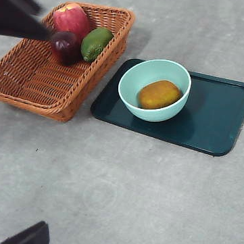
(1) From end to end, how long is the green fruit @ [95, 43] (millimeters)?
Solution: ~74 mm
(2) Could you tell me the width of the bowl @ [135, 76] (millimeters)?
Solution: ~120 mm
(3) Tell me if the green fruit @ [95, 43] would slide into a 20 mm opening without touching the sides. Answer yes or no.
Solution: no
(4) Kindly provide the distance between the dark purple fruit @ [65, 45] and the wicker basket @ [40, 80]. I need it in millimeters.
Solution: ~88 mm
